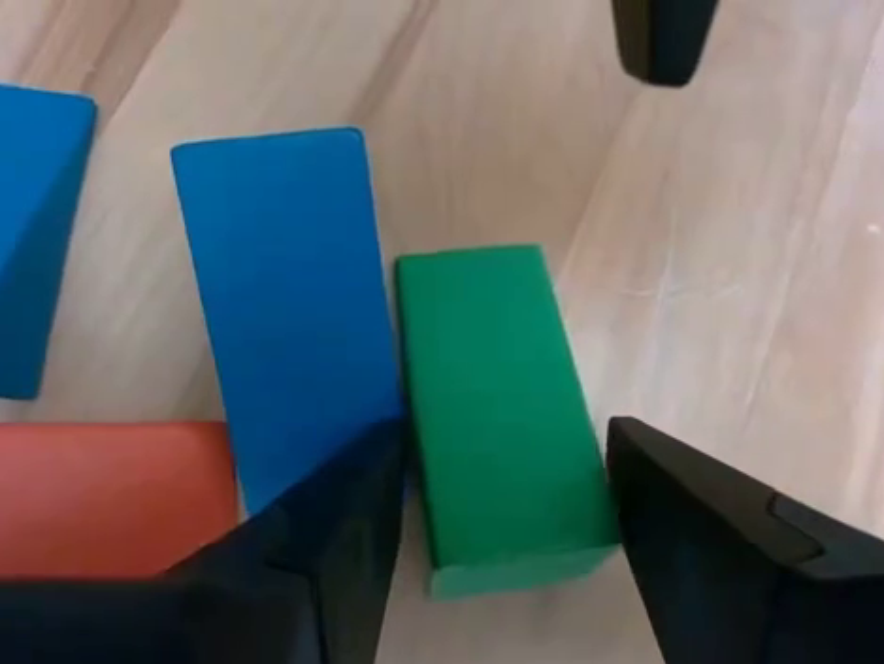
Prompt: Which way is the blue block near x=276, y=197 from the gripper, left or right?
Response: Left.

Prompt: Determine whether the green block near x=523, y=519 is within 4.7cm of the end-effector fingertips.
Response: Yes.

